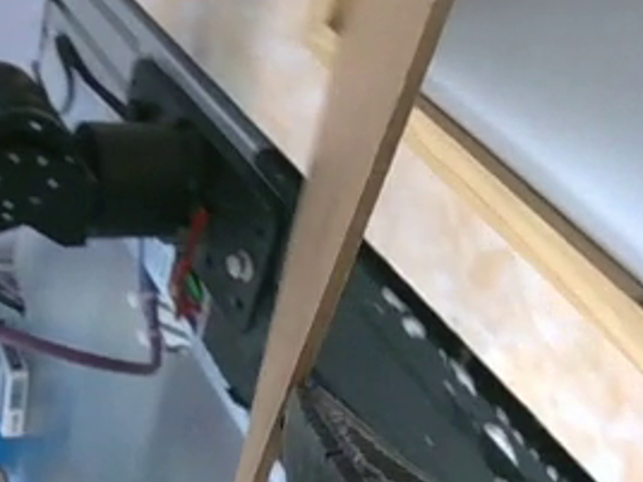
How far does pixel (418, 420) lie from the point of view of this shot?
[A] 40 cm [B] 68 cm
[A]
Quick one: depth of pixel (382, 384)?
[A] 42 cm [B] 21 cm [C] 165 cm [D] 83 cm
[A]
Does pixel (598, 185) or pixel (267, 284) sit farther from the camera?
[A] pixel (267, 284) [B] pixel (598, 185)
[A]
